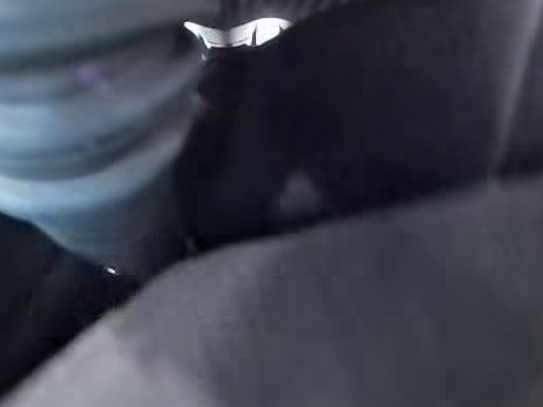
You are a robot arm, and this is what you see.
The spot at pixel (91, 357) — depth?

Somewhere near 0.058 meters.

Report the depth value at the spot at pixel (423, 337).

About 0.066 meters from the camera.

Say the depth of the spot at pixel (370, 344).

Somewhere near 0.068 meters.

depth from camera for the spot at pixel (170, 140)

It's roughly 0.060 meters from the lens.

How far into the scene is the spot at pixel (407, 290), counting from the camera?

Somewhere near 0.072 meters.

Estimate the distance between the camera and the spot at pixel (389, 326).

Around 0.069 meters.

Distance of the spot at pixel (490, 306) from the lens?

Looks like 0.067 meters.

